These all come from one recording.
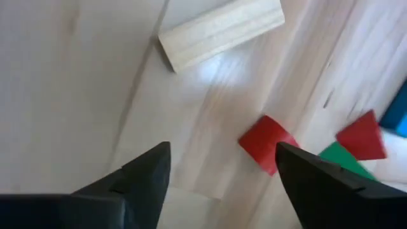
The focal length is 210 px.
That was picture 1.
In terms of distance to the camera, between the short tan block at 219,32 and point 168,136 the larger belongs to point 168,136.
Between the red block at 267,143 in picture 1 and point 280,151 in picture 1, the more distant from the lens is the red block at 267,143 in picture 1.
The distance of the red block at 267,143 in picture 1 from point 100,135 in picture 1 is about 0.113 metres.
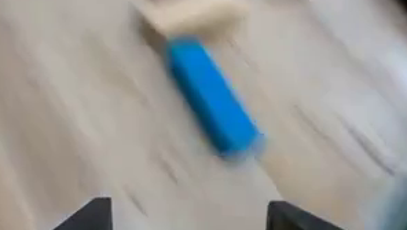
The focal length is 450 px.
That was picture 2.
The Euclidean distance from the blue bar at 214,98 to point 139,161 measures 0.059 metres.
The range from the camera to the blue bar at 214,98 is 0.266 metres.
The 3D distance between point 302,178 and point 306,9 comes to 0.154 metres.
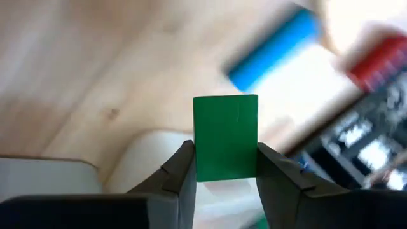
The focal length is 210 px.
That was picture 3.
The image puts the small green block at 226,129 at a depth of 0.091 metres.
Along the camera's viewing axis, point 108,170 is 0.190 metres out.
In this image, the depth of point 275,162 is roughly 0.080 metres.
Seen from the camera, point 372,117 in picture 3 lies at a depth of 0.329 metres.
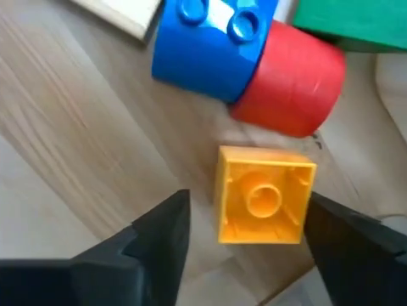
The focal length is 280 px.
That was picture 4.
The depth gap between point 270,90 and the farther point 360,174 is 0.033 metres.
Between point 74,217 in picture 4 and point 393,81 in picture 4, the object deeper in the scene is point 74,217 in picture 4.
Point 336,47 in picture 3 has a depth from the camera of 0.219 metres.
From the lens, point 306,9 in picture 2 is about 0.369 metres away.
